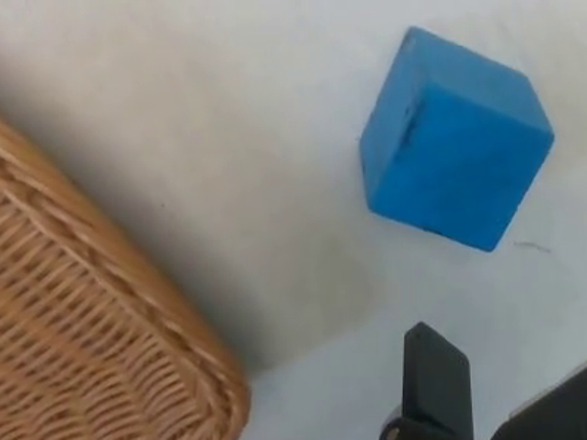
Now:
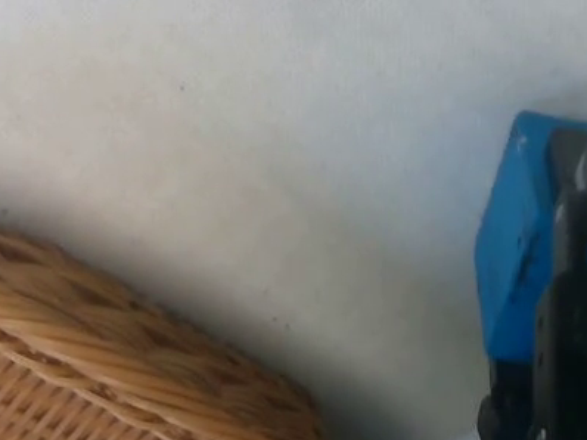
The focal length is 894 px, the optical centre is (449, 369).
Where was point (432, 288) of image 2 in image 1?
[307, 197]
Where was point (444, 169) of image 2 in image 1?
[335, 88]
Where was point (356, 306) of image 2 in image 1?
[238, 203]
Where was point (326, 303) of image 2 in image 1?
[213, 195]
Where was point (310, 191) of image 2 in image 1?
[220, 85]
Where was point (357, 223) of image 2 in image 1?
[255, 124]
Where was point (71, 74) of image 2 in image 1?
out of view
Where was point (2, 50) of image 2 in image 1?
out of view
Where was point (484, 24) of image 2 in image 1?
out of view
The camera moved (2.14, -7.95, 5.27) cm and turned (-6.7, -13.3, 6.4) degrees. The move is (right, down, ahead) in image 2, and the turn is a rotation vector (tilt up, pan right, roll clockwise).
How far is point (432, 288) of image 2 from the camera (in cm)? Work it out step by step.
In image 1: (307, 197)
Lens distortion: small
Corrected for the turn = (307, 197) rotated by (6.7, 13.3, -6.4) degrees = (490, 94)
Shift in y = 94 - 288 = -194 px
Pixels from centre = 94 - 369 = -275 px
Depth = (focal length * move down - pixels from centre * move ahead) / shift = (894 * (-7.95) - (-275) * 5.27) / (-194) = (-7107.3 - (-1449.25)) / (-194) = -5658.05 / (-194) = 29.2 cm
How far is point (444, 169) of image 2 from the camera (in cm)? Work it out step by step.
In image 1: (335, 88)
Lens distortion: small
Corrected for the turn = (335, 88) rotated by (6.7, 13.3, -6.4) degrees = (505, -26)
Shift in y = -26 - 169 = -195 px
Pixels from centre = -26 - 369 = -395 px
Depth = (focal length * move down - pixels from centre * move ahead) / shift = (894 * (-7.95) - (-395) * 5.27) / (-195) = (-7107.3 - (-2081.65)) / (-195) = -5025.65 / (-195) = 25.8 cm
